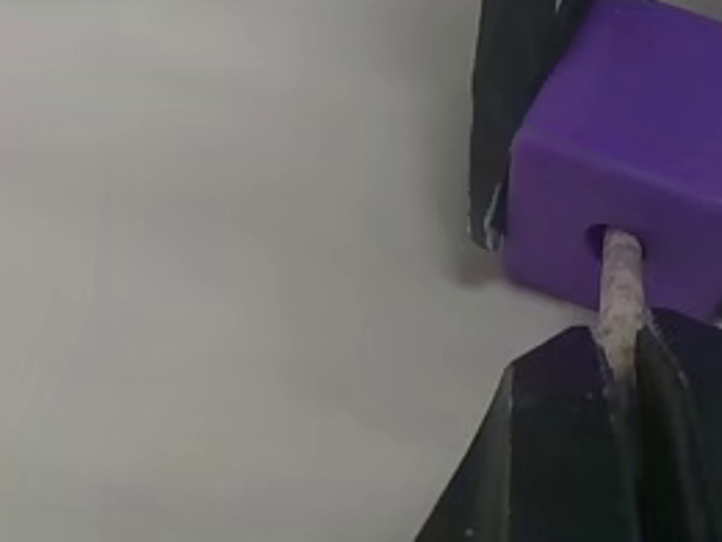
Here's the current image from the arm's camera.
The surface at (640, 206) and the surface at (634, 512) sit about 6.1 centimetres from each other.
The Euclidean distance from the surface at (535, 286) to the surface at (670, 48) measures 3.5 centimetres.
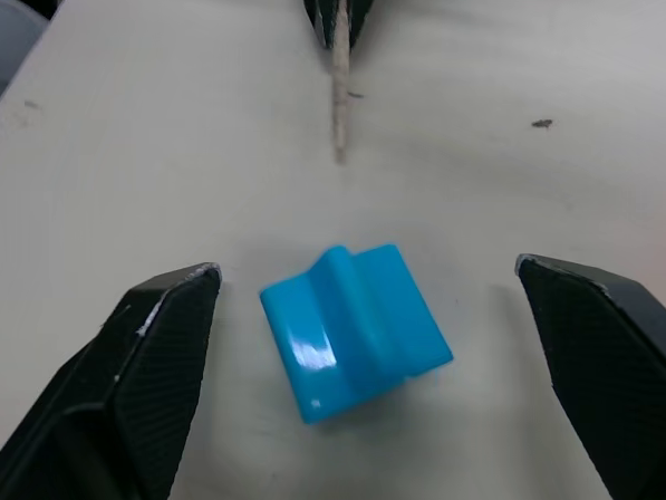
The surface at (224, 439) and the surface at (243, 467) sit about 0.7 centimetres from each other.
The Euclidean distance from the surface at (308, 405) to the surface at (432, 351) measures 2.9 centimetres.
